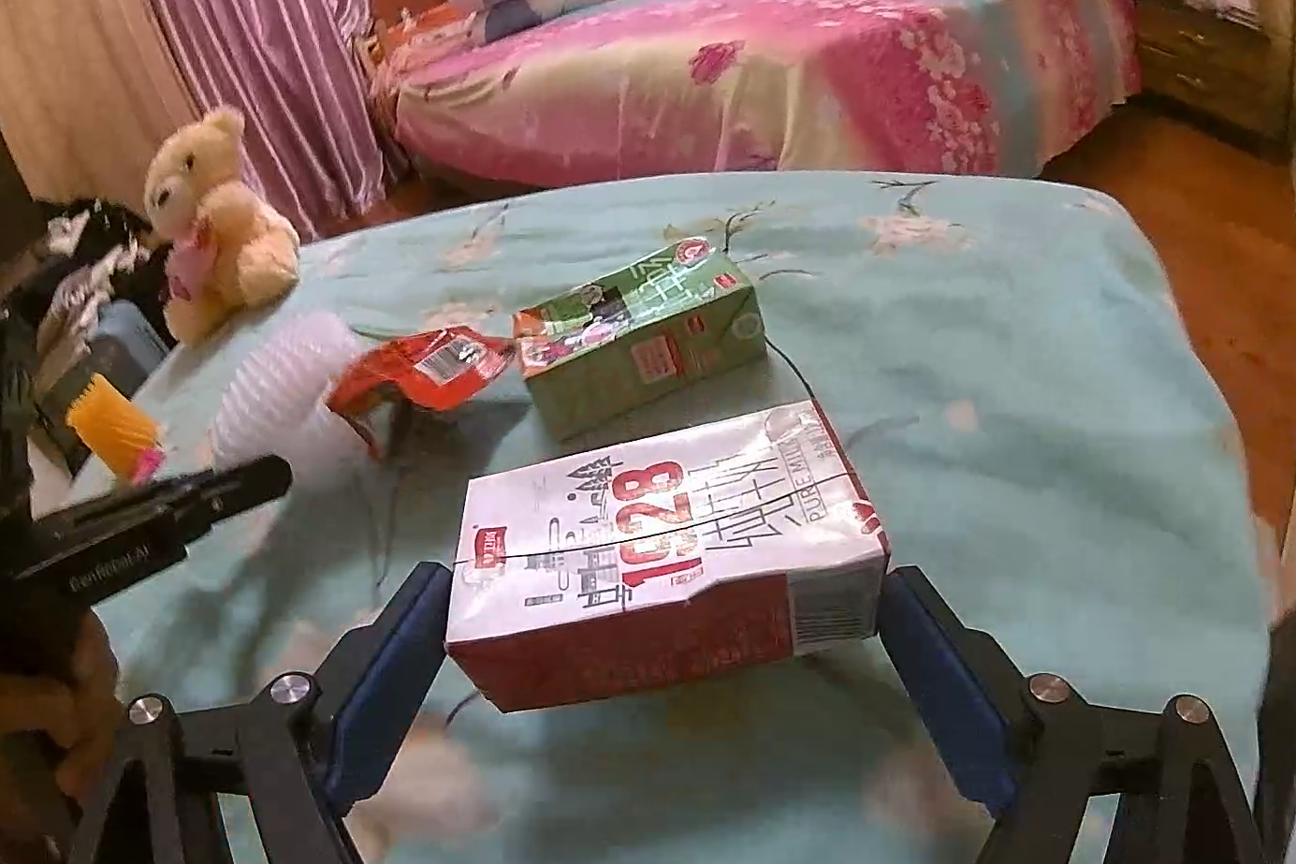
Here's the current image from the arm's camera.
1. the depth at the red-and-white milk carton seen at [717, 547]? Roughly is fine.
About 10 centimetres
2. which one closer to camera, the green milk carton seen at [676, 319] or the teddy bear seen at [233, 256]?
The green milk carton
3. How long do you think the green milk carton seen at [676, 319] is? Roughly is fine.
About 7 centimetres
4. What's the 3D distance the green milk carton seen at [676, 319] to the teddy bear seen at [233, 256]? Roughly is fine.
About 41 centimetres
